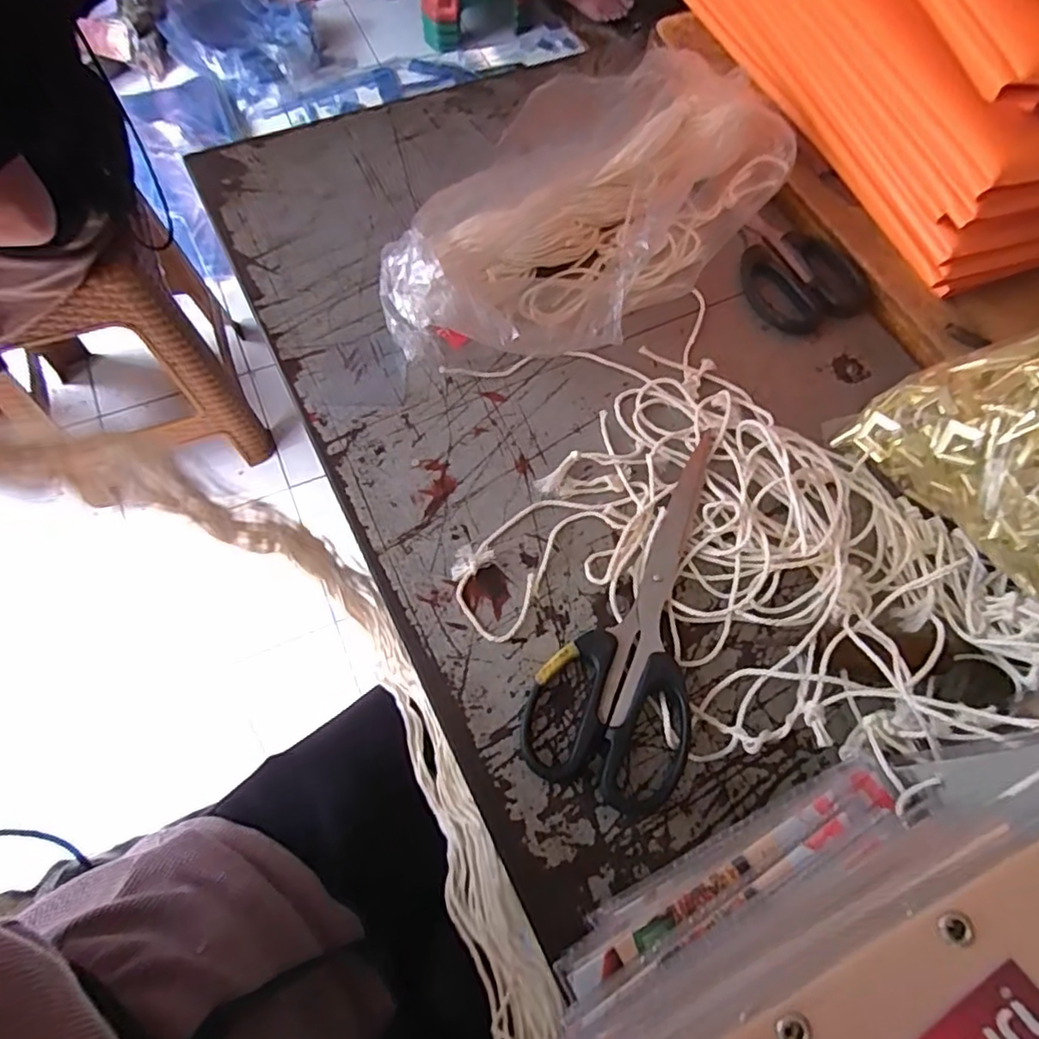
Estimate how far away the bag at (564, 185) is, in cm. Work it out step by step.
Endpoints: (705, 60), (409, 361)
Actual size ≈ 24.9 cm
Apparent size = √((705 − 409)² + (361 − 60)²) = 422 px
Focal length ≈ 630 px
Distance from the camera = focal length × actual size / apparent size = 630 × 24.9 / 422 = 37.2 cm
